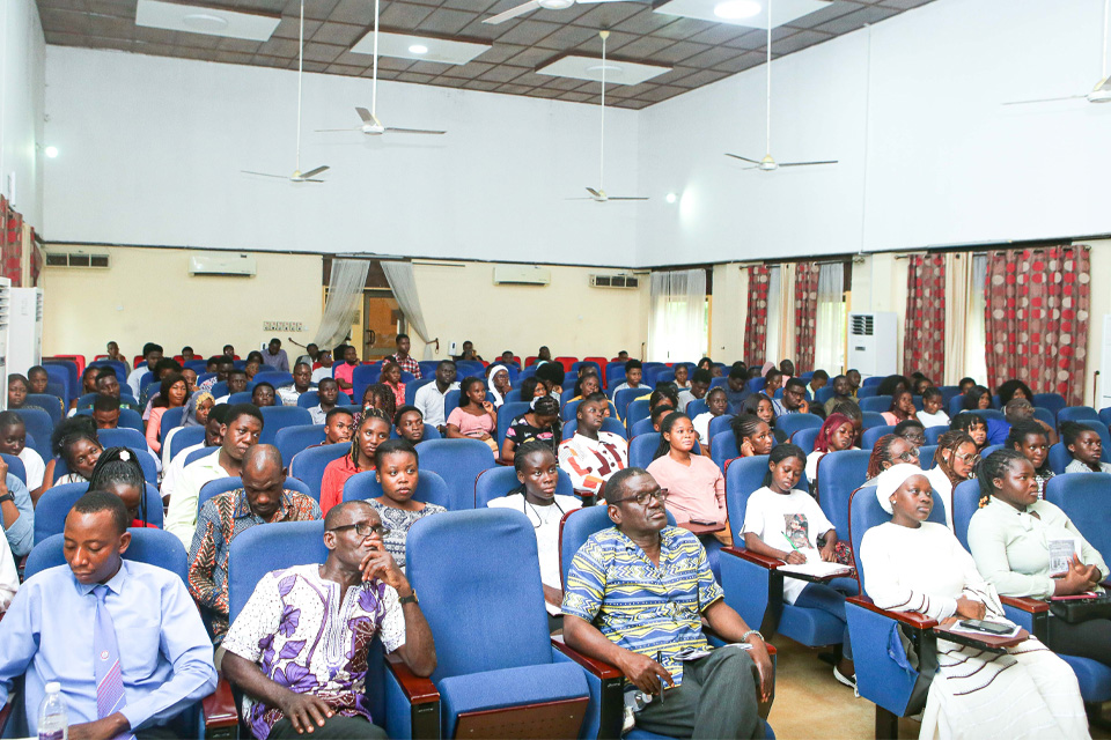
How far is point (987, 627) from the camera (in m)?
3.324
